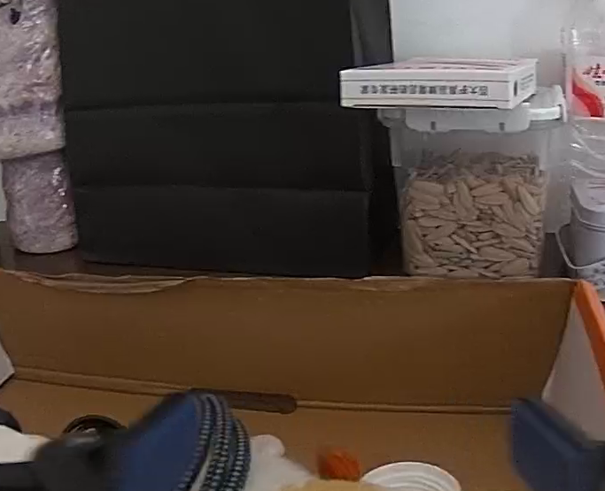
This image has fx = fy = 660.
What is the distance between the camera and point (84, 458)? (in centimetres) I'd estimate 8.6 cm.
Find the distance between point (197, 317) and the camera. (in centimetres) Depth: 31.7 cm.
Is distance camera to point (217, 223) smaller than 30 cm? No.
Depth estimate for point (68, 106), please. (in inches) Roughly 20.2 in from the viewpoint.
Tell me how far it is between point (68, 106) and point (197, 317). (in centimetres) It's about 28.5 cm.
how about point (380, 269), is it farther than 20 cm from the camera Yes.
